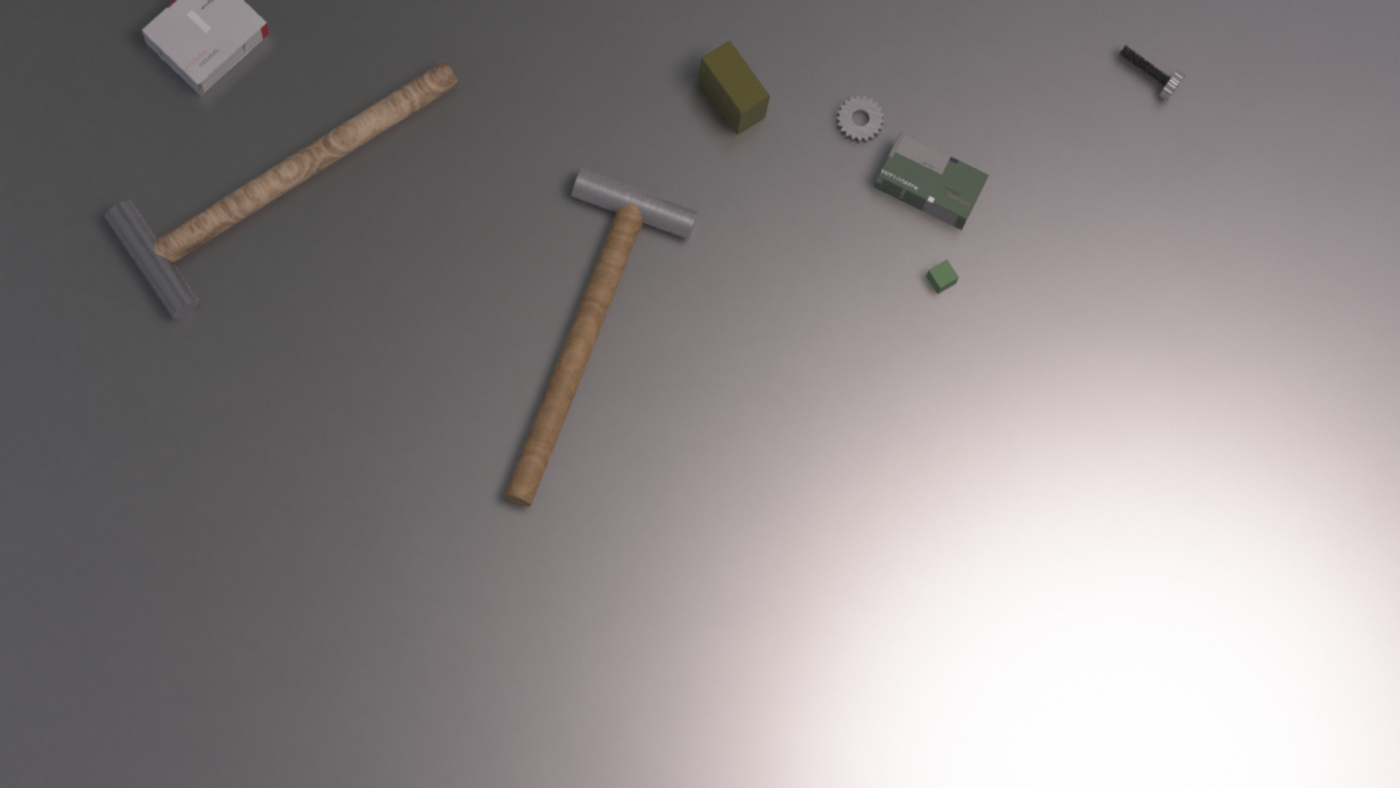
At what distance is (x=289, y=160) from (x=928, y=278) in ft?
1.876

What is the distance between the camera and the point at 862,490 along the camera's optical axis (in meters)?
2.712

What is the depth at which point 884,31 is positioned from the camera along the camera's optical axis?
111.15 inches

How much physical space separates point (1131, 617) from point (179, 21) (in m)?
0.985

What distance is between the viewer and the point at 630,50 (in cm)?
280.5

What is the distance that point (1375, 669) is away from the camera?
8.844 feet

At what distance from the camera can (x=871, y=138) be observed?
2.788m

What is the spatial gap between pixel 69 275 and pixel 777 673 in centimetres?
70.7

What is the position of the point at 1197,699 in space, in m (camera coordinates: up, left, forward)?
(-0.262, -0.427, 2.680)

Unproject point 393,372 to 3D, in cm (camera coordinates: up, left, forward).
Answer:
(1.9, 26.7, 271.6)

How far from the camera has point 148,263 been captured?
8.869 ft

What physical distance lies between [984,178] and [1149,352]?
0.212 m

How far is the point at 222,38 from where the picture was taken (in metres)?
2.756

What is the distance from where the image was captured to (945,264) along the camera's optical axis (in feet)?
9.017

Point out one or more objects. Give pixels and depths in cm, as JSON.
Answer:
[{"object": "hammer", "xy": [262, 190], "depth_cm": 272.6}]
